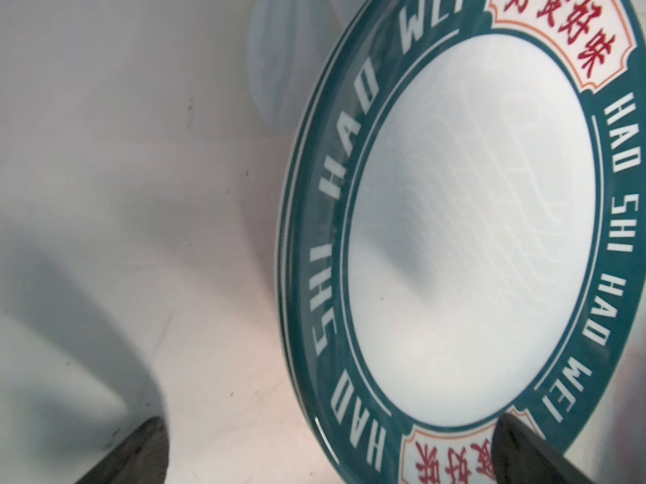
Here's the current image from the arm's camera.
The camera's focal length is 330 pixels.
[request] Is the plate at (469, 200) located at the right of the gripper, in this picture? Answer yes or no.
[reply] Yes
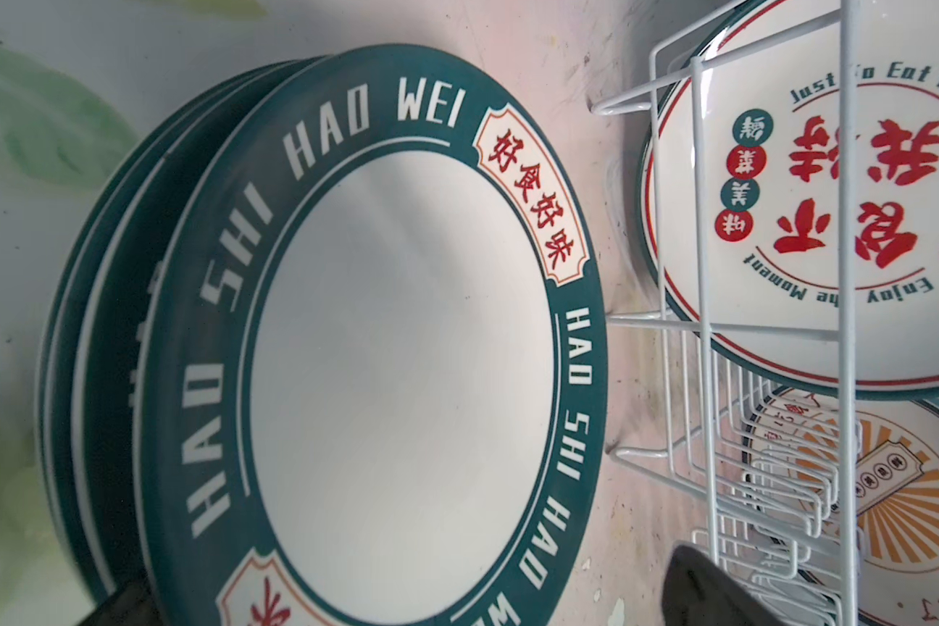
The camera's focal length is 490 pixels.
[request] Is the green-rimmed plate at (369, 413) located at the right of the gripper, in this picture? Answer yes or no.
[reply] No
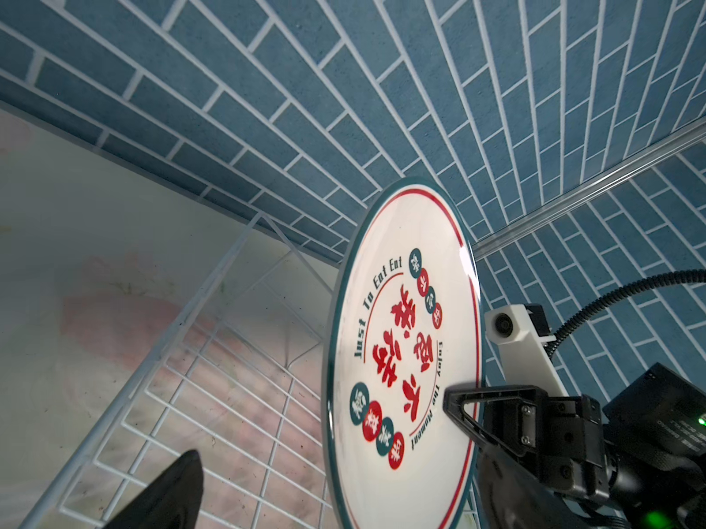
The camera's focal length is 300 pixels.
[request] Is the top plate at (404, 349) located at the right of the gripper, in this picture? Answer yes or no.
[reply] Yes
